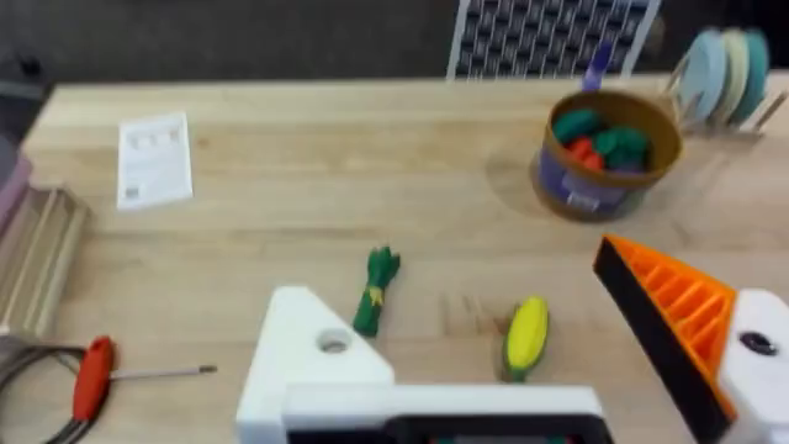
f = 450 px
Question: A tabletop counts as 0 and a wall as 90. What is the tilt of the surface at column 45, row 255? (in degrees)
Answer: 73

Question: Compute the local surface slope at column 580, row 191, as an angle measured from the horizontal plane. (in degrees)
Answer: 86

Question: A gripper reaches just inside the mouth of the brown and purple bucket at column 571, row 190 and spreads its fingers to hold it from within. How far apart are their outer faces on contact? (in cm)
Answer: 14

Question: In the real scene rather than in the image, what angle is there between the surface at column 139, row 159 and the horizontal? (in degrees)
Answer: 2

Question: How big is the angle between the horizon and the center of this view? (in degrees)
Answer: 55

